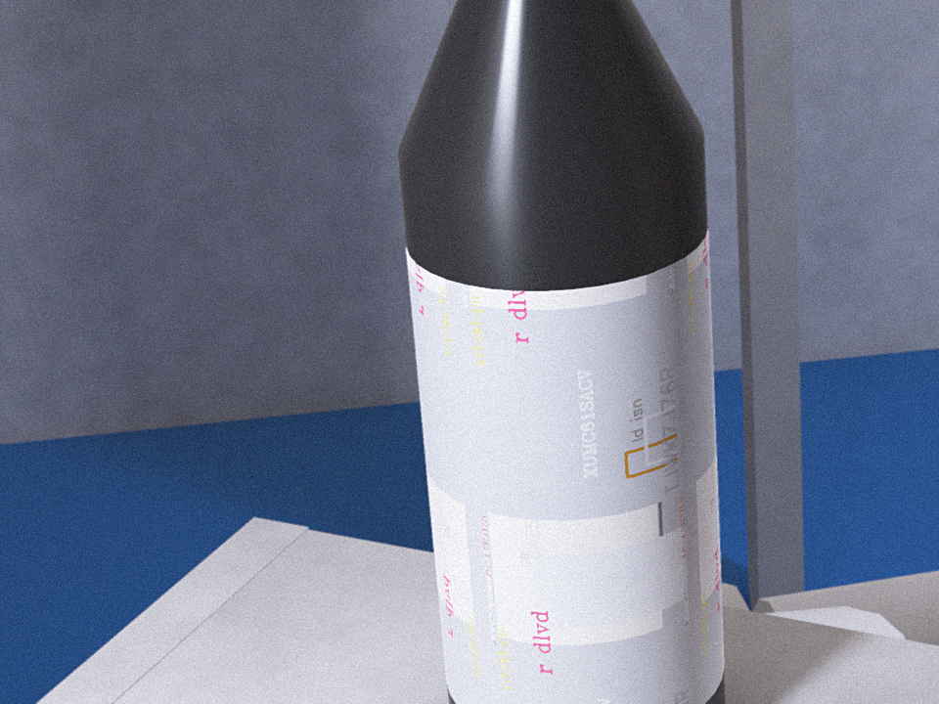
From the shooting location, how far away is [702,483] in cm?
51.7

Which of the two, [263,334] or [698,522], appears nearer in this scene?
[698,522]

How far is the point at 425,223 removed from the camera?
1.607ft

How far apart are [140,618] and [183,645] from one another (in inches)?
0.77

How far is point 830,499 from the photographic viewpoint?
3639mm

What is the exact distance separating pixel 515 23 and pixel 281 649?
0.654ft

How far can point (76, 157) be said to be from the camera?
151.57 inches

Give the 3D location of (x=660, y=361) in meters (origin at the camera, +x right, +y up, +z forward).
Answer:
(0.040, -0.002, 0.494)

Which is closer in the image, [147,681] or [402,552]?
[147,681]

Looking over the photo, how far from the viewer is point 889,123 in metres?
3.939

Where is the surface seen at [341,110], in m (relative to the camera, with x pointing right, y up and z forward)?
(-0.208, 0.395, 3.853)

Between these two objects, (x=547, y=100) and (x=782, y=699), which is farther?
(x=782, y=699)

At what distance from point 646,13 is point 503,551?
11.097ft

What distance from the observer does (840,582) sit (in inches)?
134.14

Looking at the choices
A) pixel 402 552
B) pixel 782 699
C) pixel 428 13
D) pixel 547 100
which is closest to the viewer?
pixel 547 100

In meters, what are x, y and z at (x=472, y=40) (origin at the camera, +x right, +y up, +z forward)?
(0.001, 0.063, 0.479)

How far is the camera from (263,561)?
64.4 centimetres

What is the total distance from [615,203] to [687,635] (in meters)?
0.107

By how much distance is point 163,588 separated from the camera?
354.2cm

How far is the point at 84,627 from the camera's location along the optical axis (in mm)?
3453

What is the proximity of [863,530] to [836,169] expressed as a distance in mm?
714

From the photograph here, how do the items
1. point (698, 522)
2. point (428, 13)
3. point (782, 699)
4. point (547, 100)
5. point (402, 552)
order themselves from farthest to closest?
point (428, 13) > point (402, 552) > point (782, 699) > point (698, 522) > point (547, 100)
